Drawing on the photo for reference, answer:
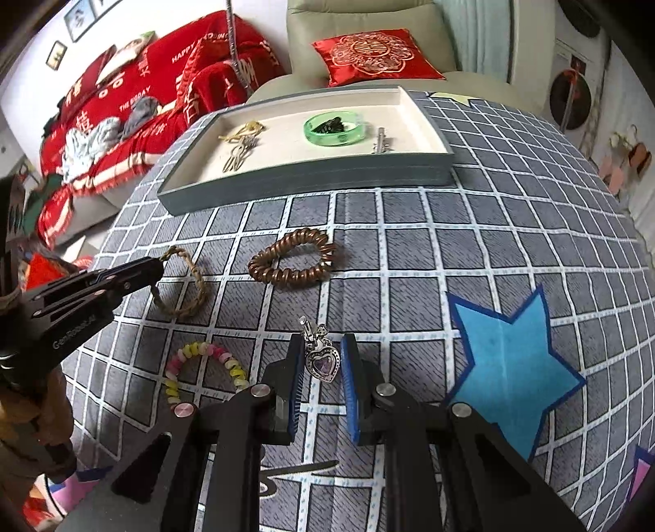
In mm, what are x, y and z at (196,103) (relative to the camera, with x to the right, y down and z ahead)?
(-448, -637, 665)

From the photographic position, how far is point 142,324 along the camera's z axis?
17.7cm

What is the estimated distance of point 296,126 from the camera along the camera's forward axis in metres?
0.292

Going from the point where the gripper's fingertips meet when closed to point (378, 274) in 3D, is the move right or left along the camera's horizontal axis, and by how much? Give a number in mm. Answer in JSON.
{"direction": "right", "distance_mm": 37}

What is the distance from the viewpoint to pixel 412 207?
190 mm

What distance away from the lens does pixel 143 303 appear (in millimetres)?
189

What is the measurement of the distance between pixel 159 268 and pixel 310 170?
0.473 ft

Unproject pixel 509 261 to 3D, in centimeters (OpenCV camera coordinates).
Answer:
(14.1, -1.3, 15.0)

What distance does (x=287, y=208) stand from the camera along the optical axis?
8.34 inches

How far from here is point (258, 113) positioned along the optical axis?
0.323 m

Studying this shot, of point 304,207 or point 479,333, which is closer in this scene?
point 479,333

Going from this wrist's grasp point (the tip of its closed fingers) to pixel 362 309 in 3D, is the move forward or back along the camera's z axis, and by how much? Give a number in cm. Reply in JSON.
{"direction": "forward", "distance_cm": 2.5}

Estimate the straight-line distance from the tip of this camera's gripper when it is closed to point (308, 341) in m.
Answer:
0.010

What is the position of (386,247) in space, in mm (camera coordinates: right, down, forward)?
(47, -23, 174)

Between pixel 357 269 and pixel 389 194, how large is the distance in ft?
0.264

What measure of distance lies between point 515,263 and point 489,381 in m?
0.092

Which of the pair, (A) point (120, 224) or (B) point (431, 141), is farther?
(A) point (120, 224)

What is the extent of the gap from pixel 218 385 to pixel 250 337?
39mm

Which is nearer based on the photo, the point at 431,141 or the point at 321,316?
the point at 321,316

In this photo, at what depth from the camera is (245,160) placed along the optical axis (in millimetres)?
265

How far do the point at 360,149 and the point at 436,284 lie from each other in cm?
16.9

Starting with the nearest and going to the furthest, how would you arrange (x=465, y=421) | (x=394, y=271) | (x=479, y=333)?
(x=465, y=421) → (x=479, y=333) → (x=394, y=271)

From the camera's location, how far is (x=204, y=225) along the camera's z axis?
22.3 cm

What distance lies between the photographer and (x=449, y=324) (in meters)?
0.138

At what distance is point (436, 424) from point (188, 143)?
484 mm

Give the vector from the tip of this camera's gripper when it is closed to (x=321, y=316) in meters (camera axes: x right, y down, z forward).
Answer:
(-0.001, -0.014, 0.027)

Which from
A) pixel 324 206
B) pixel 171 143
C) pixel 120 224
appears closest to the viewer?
pixel 324 206
